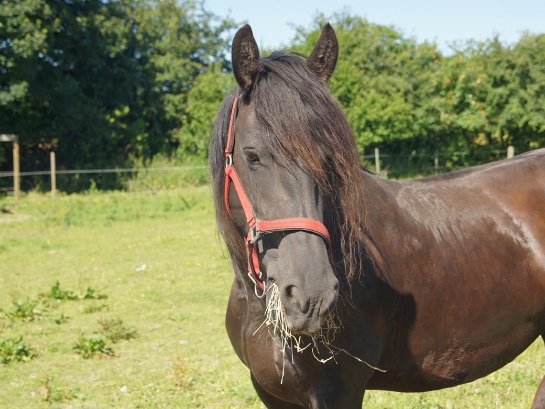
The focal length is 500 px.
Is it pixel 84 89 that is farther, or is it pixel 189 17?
pixel 189 17

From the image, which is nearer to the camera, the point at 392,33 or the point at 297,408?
the point at 297,408

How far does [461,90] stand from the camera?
1970cm

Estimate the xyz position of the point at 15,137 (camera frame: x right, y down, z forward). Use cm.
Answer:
(-805, -211, 1584)

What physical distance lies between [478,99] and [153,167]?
12899 mm

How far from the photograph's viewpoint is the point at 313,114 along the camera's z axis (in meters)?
1.88

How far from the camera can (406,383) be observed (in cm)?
250

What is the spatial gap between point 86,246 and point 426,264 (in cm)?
888

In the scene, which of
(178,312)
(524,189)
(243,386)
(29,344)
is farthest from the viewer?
(178,312)

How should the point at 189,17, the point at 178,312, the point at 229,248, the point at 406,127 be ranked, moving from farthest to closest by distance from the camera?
the point at 189,17, the point at 406,127, the point at 178,312, the point at 229,248

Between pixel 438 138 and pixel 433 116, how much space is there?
124 centimetres

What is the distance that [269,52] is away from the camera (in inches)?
91.8

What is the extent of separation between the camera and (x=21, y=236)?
443 inches

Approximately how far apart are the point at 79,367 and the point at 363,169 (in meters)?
3.64

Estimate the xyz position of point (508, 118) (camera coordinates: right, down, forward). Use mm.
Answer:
(9015, -3299, 18982)

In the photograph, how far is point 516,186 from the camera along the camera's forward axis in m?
2.85

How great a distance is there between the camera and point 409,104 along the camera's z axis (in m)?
20.0

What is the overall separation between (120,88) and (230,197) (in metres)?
20.6

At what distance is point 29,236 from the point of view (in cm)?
1116

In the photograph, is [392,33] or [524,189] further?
[392,33]

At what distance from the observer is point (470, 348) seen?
255cm

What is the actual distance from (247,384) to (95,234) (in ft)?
27.4

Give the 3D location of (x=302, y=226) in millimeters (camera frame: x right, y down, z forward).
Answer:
(105, 77, 1735)
